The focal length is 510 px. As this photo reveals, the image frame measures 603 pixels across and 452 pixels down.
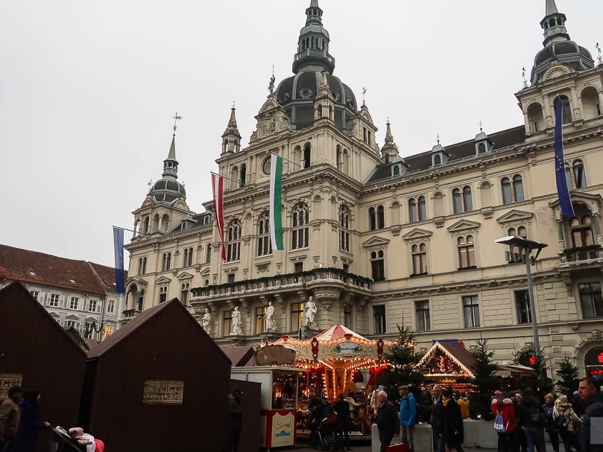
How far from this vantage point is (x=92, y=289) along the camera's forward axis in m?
68.2

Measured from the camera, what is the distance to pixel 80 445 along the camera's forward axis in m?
10.1

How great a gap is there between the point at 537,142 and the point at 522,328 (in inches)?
487

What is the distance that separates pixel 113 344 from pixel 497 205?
28.4 metres

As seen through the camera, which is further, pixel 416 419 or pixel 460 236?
pixel 460 236

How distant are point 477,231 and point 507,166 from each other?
5.06 m

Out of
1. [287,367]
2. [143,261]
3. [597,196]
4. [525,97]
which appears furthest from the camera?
[143,261]

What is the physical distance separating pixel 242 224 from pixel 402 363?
93.6 ft

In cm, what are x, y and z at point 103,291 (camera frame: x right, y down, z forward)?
(-2668, 886, 6962)

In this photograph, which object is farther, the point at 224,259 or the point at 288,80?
the point at 288,80

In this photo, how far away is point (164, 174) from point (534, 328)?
2043 inches

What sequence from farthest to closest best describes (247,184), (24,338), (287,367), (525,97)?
(247,184) > (525,97) > (287,367) > (24,338)

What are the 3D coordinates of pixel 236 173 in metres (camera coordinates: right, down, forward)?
(-5.93, -4.86, 46.89)

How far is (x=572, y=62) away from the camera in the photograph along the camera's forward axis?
115 feet

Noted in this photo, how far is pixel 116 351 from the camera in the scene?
565 inches

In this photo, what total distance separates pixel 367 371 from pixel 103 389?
20527 millimetres

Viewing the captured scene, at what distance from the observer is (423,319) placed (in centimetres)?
3587

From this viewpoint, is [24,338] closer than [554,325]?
Yes

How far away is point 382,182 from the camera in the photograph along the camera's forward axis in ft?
135

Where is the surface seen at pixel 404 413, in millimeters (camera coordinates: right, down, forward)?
(2907, 5303, 14085)

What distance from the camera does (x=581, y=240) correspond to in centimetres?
3061

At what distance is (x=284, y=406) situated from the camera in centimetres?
1899

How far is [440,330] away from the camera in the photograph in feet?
113
